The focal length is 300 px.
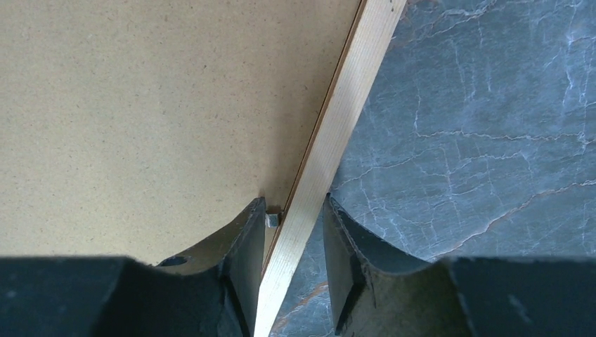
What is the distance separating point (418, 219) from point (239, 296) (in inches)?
5.11

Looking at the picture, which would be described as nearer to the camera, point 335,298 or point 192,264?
point 192,264

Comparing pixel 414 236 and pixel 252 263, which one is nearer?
pixel 252 263

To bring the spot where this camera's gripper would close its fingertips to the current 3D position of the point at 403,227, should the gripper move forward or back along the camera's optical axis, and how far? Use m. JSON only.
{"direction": "forward", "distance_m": 0.027}

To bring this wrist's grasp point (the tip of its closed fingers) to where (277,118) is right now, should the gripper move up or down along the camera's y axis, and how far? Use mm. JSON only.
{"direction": "up", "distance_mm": 41}

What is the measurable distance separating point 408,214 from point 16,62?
0.200m

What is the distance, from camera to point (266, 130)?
0.145m

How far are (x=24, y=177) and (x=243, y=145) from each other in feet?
0.349

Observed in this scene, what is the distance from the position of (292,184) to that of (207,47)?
0.074m

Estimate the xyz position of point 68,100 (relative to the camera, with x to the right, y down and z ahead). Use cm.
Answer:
(-10.1, -3.0, 13.3)

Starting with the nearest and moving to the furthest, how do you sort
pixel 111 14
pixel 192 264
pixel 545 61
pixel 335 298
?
pixel 192 264 < pixel 335 298 < pixel 111 14 < pixel 545 61

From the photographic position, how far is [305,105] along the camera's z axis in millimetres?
141

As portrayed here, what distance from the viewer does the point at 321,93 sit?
13.9 cm

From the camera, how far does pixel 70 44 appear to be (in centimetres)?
12.6

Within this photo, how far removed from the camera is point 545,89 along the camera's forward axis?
0.498 ft

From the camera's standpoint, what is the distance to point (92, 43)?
0.126m

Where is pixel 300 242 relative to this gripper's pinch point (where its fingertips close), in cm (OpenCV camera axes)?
(0.4, 2.1, 0.7)

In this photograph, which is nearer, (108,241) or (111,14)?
(111,14)

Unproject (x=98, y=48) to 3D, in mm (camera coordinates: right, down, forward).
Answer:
(-83, -51, 127)

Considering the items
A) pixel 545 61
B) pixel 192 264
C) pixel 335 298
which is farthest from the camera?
pixel 545 61

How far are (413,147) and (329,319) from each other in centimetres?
12.5

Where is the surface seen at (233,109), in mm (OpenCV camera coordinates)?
(-29, -28, 139)

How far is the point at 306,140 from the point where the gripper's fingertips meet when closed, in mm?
32

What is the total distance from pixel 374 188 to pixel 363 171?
12 millimetres

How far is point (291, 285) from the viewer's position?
0.187 meters

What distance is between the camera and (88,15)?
0.122m

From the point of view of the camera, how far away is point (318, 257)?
181 mm
